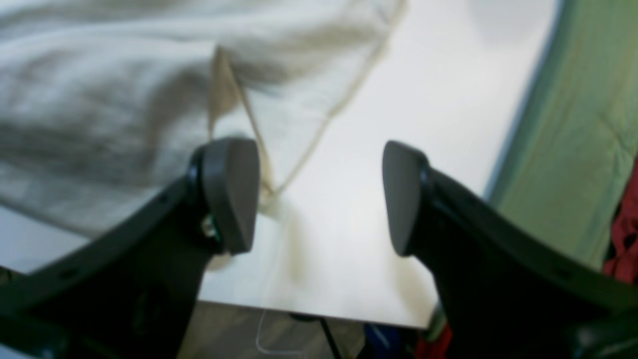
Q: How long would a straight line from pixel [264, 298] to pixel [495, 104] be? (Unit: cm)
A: Somewhere around 21.9cm.
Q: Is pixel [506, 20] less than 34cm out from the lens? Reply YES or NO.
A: YES
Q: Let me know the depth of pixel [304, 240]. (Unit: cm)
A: Close to 18.4cm.
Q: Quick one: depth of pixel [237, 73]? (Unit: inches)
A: Maybe 5.7in.
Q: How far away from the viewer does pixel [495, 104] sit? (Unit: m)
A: About 0.204m.
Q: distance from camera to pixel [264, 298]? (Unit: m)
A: Close to 0.185m.
